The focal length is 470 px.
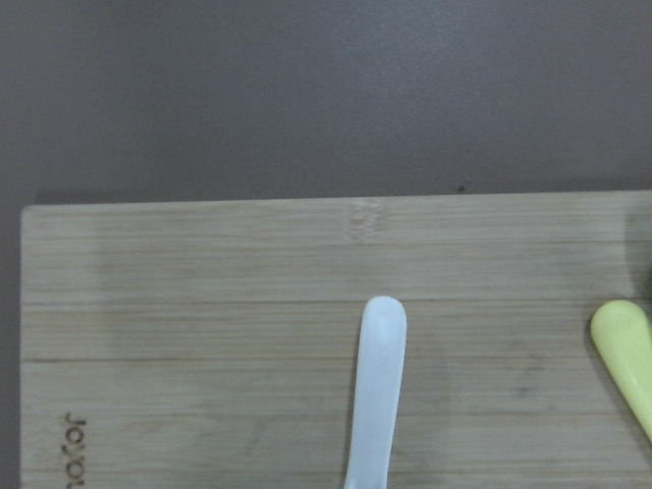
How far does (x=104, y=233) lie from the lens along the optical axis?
19.0 cm

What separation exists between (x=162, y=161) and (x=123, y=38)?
0.192 feet

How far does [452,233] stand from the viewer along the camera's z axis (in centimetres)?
18.6

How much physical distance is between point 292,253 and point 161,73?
101mm

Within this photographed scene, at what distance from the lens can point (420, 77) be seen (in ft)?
0.671

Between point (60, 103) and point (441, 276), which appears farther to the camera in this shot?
point (60, 103)

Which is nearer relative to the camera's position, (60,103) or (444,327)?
(444,327)

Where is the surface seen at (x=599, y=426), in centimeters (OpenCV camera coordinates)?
(10.5, 7.1, 18.1)

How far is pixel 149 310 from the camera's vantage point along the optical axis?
0.618ft

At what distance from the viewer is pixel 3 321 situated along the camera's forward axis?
208 millimetres

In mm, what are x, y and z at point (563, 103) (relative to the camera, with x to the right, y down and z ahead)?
(102, -60, 202)

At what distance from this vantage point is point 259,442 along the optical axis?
185mm

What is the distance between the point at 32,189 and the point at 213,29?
0.354 ft

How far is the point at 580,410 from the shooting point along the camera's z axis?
0.595 feet

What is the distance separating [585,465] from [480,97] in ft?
0.505

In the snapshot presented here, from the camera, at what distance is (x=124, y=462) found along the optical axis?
18.6 cm

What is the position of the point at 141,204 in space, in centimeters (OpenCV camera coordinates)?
(-7.5, -1.6, 19.1)

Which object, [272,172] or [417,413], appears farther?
[272,172]

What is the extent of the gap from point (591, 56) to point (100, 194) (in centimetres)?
22.2

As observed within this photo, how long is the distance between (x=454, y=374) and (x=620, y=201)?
0.309ft

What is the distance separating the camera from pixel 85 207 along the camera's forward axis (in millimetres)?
191
